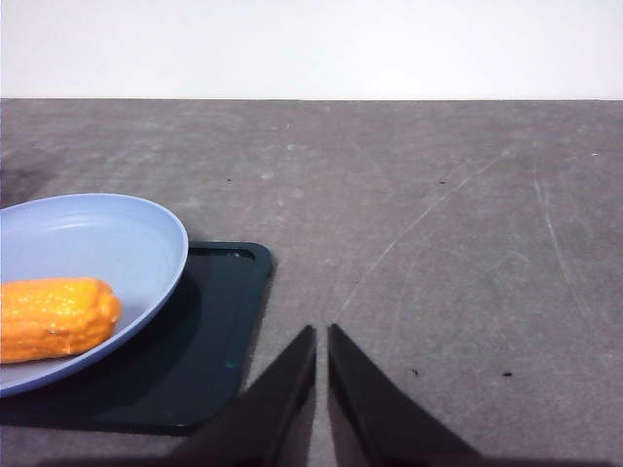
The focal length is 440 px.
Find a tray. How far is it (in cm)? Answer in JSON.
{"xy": [176, 374], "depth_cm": 25.1}
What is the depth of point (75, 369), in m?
0.233
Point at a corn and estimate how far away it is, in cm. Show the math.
Location: (59, 316)
Opposite edges: (55, 278), (62, 355)
Apparent span = sqrt((62 - 55)^2 + (355 - 278)^2) = 77 px
Actual span ≈ 4.3 cm
Depth = focal length * actual span / apparent span = 440 * 4.3 / 77 = 24.6 cm
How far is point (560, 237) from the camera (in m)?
0.367
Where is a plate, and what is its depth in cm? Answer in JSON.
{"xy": [124, 240], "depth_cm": 35.8}
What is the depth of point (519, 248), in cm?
35.6
